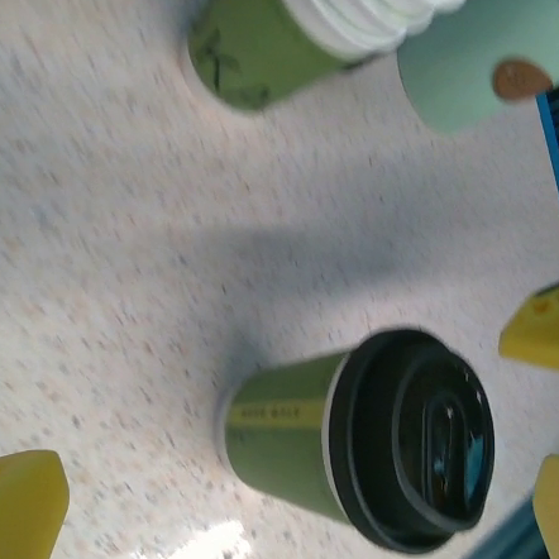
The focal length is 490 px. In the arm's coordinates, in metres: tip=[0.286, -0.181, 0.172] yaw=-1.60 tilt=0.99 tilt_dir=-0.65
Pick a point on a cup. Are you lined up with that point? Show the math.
Cup: at (369, 435)
Going straight down, the gripper lands at: (56, 451)
Offset right in the picture ≈ 0.072 m
Offset up in the picture ≈ 0.008 m
Picture right, in the arm's axes = (cos(yaw), sin(yaw)) = (cos(-1.60), sin(-1.60)) = (-0.029, -1.000)
Picture up, in the arm's axes = (-sin(yaw), cos(yaw)) = (1.000, -0.029)
Move = offset right · picture right + offset up · picture up = 0.072 · (-0.029, -1.000) + 0.008 · (1.000, -0.029) = (0.006, -0.072) m
Target = tip + move = (0.286, -0.181) + (0.006, -0.072) = (0.292, -0.253) m
Length of the move = √(0.006² + (-0.072)²) = 0.072 m
Lined up (within 0.02 m)? 0.072 ≥ 0.02, so no
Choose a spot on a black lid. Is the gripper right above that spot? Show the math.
Black lid: at (411, 433)
Going straight down, the gripper lands at: (56, 451)
Offset right in the picture ≈ 0.088 m
Offset up in the picture ≈ 0.009 m
Picture right, in the arm's axes = (cos(yaw), sin(yaw)) = (cos(-1.60), sin(-1.60)) = (-0.029, -1.000)
Picture up, in the arm's axes = (-sin(yaw), cos(yaw)) = (1.000, -0.029)
Move = offset right · picture right + offset up · picture up = 0.088 · (-0.029, -1.000) + 0.009 · (1.000, -0.029) = (0.006, -0.088) m
Target = tip + move = (0.286, -0.181) + (0.006, -0.088) = (0.292, -0.269) m
Length of the move = √(0.006² + (-0.088)²) = 0.088 m
Lined up (within 0.02 m)? 0.088 ≥ 0.02, so no
